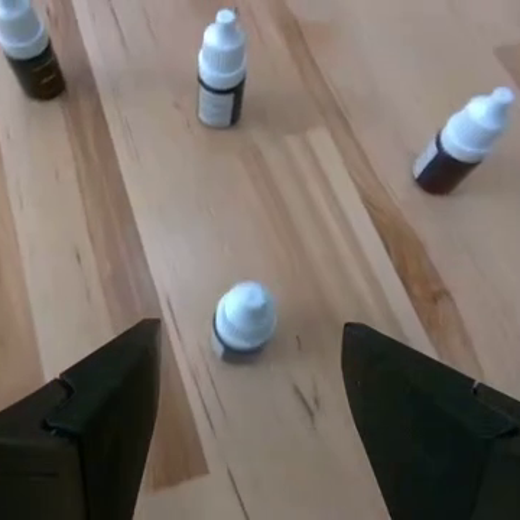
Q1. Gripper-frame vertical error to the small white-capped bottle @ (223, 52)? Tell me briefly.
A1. Move the gripper 69 mm up.

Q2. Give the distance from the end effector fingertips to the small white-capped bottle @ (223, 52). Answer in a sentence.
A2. The small white-capped bottle @ (223, 52) lies roughly 104 mm from the fingertips.

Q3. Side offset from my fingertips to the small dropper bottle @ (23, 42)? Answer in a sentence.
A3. The TCP must translate sideways to align with the small dropper bottle @ (23, 42), by 82 mm to the left.

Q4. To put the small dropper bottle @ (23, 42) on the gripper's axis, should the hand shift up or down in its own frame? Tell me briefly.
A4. You'd move up.

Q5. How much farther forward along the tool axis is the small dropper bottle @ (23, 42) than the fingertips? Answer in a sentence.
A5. The gripper's remaining advance to be level with the small dropper bottle @ (23, 42) is 91 mm.

